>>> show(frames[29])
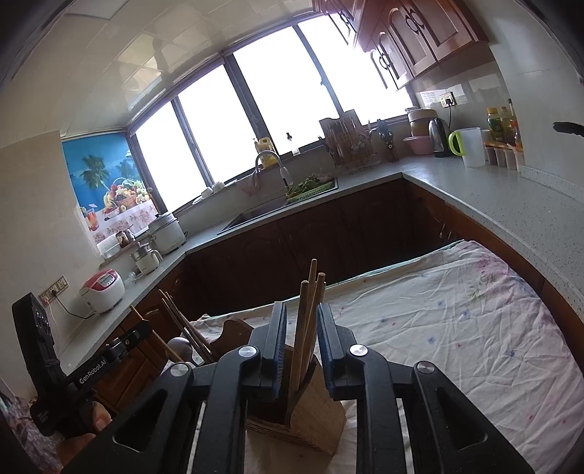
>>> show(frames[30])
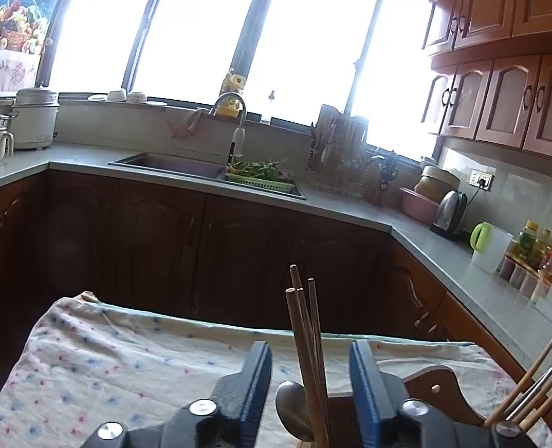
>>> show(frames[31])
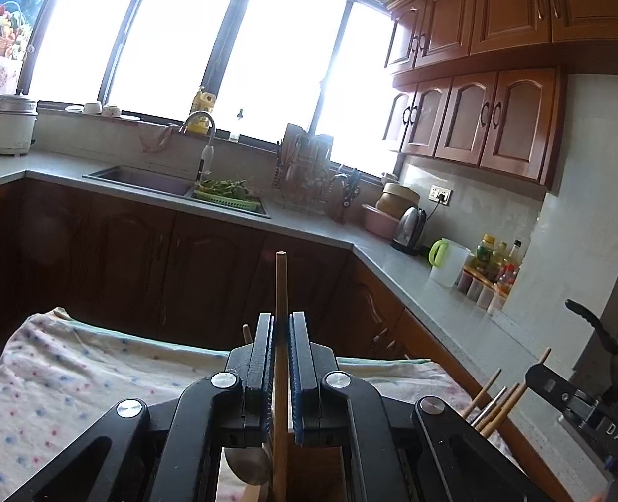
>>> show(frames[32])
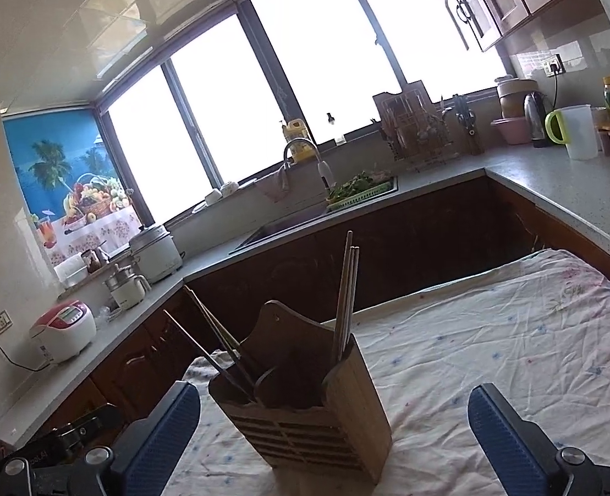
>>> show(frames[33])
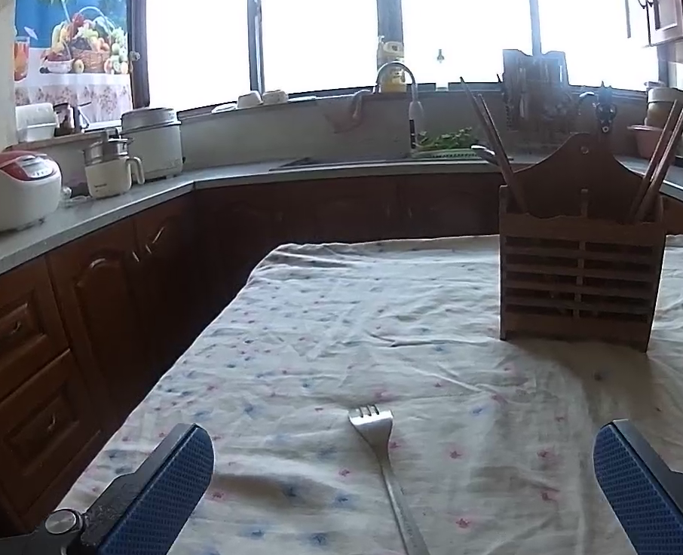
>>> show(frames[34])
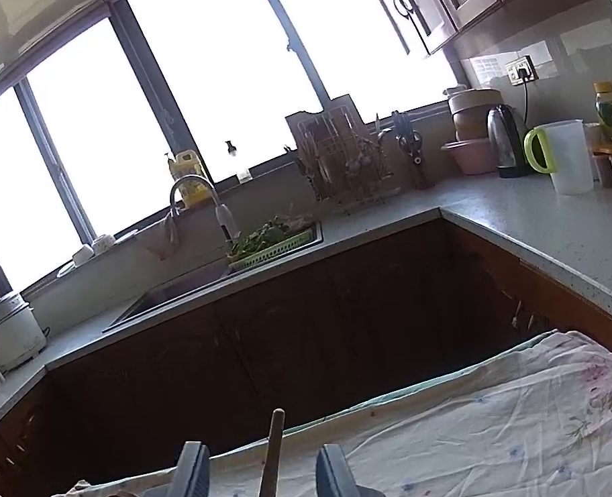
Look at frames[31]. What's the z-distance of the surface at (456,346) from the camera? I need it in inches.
Close to 25.2 inches.

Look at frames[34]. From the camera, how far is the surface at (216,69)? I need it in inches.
The depth is 70.2 inches.

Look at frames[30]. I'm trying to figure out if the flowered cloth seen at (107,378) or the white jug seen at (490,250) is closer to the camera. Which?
The flowered cloth is closer to the camera.

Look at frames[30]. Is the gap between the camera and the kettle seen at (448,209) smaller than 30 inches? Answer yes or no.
No.

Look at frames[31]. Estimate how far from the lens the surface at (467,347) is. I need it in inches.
The camera is 25.1 inches from the surface at (467,347).

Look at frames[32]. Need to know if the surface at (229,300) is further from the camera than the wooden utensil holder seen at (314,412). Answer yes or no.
Yes.

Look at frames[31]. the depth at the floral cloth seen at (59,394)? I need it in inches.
Close to 9.8 inches.

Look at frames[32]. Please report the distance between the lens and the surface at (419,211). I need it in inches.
About 48.3 inches.

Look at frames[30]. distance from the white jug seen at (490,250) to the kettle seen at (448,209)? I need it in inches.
Straight line: 15.2 inches.

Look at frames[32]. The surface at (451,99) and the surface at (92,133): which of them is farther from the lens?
The surface at (92,133), by depth.

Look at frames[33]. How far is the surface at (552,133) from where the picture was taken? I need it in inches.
Estimated at 63.5 inches.

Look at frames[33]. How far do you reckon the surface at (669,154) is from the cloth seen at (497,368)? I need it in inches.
Best guess: 9.9 inches.

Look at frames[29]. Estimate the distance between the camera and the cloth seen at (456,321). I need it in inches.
The depth is 10.7 inches.

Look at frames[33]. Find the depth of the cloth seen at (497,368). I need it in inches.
Estimated at 14.0 inches.

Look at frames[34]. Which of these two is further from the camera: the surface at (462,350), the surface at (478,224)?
Probably the surface at (462,350).

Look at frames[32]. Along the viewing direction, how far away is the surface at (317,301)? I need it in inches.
It's roughly 57.8 inches from the lens.

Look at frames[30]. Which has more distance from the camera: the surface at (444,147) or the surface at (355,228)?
The surface at (444,147) lies farther out.

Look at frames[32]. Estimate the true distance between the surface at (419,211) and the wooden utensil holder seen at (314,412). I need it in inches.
roughly 43.3 inches

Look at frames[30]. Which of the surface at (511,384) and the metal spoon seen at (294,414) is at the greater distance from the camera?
I'd go with the surface at (511,384).

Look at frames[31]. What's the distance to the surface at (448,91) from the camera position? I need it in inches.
Approximately 46.6 inches.

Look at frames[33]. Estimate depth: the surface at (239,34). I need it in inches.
Roughly 81.6 inches.

